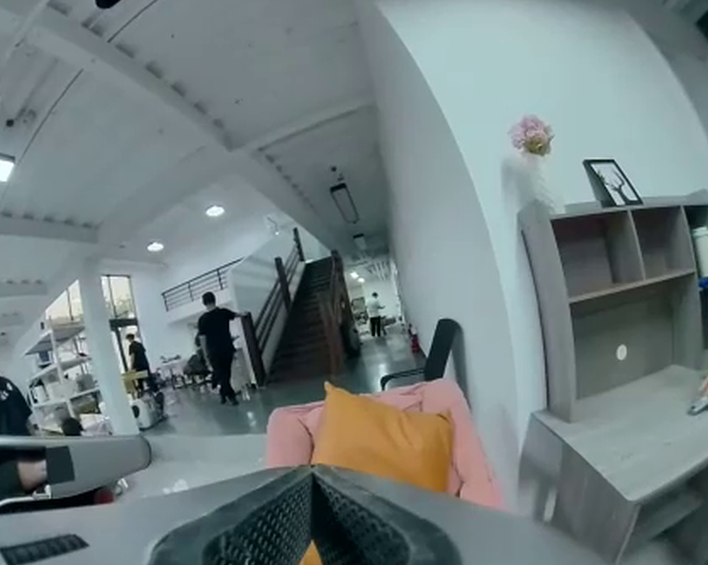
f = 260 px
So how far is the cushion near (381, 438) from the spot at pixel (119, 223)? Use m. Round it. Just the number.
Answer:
3.18
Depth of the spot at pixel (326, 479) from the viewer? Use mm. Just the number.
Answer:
80
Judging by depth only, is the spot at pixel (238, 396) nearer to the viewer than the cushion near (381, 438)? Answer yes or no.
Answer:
No
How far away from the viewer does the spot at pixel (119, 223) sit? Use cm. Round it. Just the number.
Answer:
213
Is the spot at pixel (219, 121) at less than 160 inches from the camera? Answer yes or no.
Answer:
Yes
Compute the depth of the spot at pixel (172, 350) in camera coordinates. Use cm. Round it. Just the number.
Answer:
378
